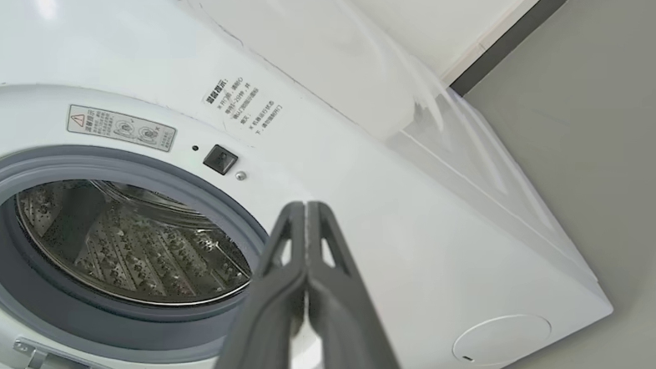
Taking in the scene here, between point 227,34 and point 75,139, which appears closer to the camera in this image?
point 227,34

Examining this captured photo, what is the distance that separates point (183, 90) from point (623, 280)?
54.0 cm

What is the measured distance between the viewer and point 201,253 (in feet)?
2.656

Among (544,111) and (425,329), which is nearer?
(425,329)

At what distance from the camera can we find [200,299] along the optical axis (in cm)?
60.0

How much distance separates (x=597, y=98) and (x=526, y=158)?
136mm

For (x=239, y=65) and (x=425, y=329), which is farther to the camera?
(x=425, y=329)

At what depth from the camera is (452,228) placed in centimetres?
37.2

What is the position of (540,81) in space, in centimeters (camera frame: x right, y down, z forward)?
(39.2, -19.2, 78.9)

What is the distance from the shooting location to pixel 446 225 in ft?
1.215

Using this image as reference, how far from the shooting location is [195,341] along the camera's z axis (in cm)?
52.4

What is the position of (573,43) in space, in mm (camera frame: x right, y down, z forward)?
(440, -253, 765)

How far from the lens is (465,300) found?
17.34 inches

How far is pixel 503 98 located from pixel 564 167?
0.783ft

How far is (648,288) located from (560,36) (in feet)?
1.687

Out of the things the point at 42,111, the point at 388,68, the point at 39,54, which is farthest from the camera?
the point at 388,68

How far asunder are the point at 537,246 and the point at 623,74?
403 mm

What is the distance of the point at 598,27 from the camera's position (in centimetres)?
73.5

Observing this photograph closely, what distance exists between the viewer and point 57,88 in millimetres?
283

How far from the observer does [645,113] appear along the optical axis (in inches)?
23.34

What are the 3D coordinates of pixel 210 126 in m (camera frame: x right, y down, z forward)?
(-0.086, -0.043, 0.295)

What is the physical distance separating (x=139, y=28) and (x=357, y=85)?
0.193m

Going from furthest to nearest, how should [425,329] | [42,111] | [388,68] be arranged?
[388,68] > [425,329] > [42,111]
